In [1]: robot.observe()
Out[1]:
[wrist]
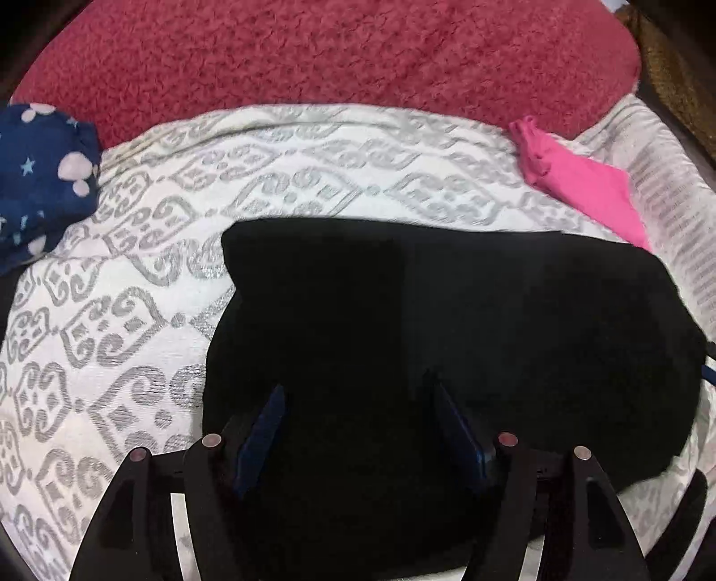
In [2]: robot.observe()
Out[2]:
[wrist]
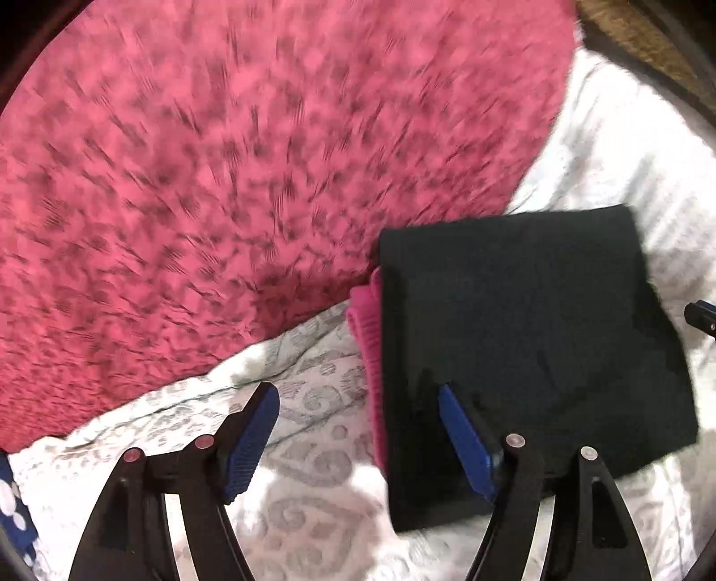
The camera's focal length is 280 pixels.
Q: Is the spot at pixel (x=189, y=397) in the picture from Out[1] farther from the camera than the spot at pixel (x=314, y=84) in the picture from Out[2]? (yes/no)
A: Yes
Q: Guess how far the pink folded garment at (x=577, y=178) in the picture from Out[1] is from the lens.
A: 10.6in
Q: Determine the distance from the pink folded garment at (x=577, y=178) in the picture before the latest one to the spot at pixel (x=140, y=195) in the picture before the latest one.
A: 21.4in
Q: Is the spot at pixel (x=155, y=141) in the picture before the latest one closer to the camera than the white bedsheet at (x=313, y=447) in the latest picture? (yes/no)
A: No
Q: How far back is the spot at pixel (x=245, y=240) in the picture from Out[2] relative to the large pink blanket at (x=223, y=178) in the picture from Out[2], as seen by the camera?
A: 1.0in
